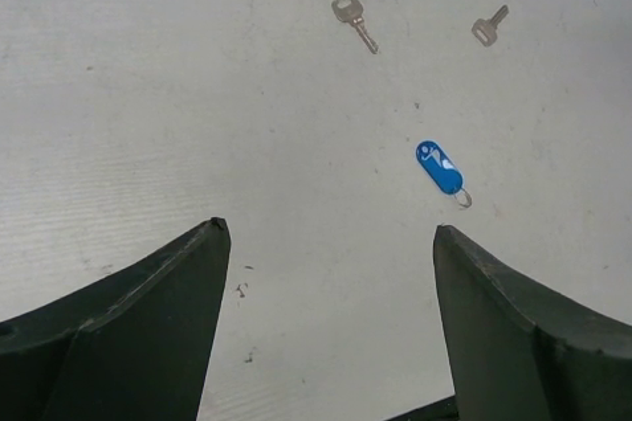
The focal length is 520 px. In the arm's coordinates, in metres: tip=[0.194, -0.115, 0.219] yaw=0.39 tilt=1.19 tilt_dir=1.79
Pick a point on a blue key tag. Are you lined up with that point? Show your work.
Blue key tag: pixel (432, 155)
Where the gripper would land if lowered vertically: (218, 277)
Offset right in the image ≈ 0.159 m
Offset up in the image ≈ 0.100 m
Image right, in the arm's axes = (cos(yaw), sin(yaw)) = (cos(0.39), sin(0.39)) = (0.925, 0.380)
Image up, in the arm's axes = (-sin(yaw), cos(yaw)) = (-0.380, 0.925)
Move = offset right * image right + offset up * image up = 0.159 * (0.925, 0.380) + 0.100 * (-0.380, 0.925) = (0.109, 0.153) m
Target = tip + move = (0.194, -0.115) + (0.109, 0.153) = (0.303, 0.038) m
Distance to move = sqrt(0.109^2 + 0.153^2) = 0.188 m
Lined up (within 0.02 m)? 0.188 >= 0.02, so no
